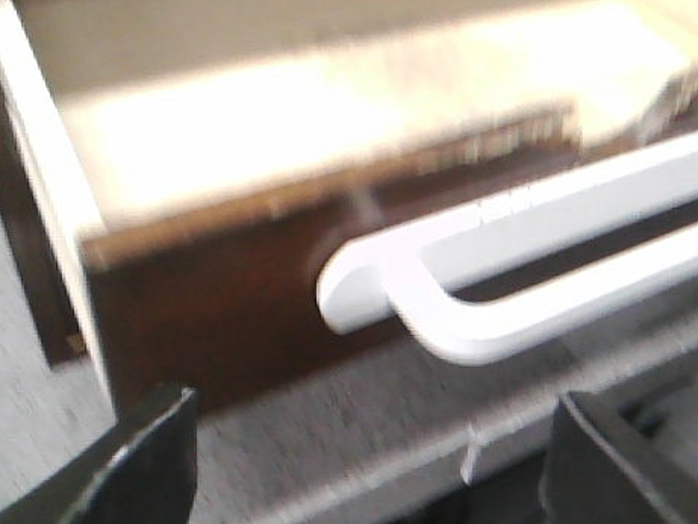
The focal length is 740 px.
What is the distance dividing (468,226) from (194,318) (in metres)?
0.078

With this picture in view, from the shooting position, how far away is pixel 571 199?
225 mm

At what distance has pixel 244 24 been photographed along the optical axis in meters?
0.356

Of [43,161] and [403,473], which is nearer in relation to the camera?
[43,161]

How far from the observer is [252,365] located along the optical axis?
20.9cm

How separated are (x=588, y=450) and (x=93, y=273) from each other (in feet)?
0.352

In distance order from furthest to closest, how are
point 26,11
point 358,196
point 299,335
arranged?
point 26,11 > point 299,335 > point 358,196

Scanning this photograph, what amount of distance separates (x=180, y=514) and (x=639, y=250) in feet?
0.521

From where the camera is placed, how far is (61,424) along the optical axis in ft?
1.114

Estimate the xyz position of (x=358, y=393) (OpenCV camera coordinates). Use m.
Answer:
(0.005, 0.063, 0.363)

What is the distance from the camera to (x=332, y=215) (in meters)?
0.184

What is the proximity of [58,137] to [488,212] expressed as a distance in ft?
0.390

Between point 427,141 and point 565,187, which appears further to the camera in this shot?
point 565,187

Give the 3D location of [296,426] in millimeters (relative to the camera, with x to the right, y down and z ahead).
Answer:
(-24, 75, 348)

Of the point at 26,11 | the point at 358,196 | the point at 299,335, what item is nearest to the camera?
the point at 358,196

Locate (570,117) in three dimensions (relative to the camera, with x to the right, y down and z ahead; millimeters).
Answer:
(63, -41, 208)

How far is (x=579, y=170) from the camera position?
8.81 inches

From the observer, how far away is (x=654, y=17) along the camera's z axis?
387 mm

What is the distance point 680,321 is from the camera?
413 millimetres

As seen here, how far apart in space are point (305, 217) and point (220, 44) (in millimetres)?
194

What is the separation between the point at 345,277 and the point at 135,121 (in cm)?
15.0

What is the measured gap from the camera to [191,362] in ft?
0.642

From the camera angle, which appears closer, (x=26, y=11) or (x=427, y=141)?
(x=427, y=141)
